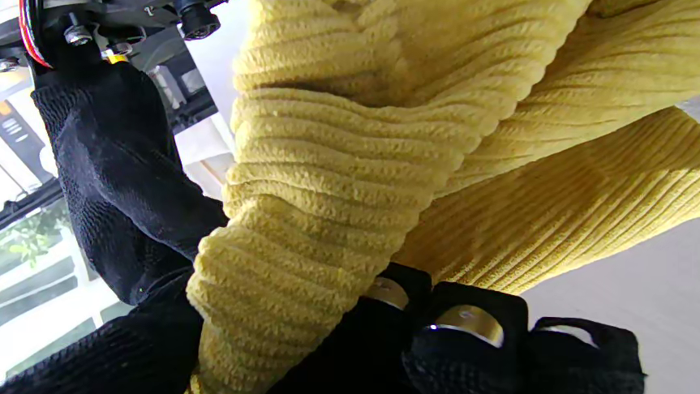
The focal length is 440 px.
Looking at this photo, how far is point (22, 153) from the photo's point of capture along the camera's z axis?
2355 millimetres

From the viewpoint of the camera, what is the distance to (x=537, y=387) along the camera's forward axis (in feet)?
0.226

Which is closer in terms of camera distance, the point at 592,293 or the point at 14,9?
the point at 14,9

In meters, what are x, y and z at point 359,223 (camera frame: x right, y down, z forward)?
(0.002, 0.005, 0.079)

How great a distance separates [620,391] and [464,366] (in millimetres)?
23

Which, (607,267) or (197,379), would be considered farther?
(607,267)

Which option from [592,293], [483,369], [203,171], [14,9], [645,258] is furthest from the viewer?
[203,171]

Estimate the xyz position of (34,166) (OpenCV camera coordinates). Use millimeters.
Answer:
(-1774, -171, 2394)

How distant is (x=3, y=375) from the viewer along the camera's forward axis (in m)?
0.649

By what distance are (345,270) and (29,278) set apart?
1.033 metres

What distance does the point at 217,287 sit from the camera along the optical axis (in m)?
0.074

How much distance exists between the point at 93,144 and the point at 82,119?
0.014m

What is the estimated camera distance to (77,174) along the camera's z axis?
171mm

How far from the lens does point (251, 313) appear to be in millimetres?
73

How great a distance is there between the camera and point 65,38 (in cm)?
17.8

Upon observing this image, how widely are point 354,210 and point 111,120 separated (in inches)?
5.36

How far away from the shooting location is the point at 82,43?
18.4 cm

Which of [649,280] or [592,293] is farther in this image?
[592,293]

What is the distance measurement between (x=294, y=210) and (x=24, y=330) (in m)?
0.888

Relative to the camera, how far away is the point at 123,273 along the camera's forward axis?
0.179m

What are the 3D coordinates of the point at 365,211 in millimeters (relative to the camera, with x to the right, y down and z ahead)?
(3, 3, 79)

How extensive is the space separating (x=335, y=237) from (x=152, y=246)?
0.424 ft

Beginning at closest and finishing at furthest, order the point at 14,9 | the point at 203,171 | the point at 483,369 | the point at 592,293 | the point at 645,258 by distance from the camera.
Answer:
1. the point at 483,369
2. the point at 14,9
3. the point at 645,258
4. the point at 592,293
5. the point at 203,171
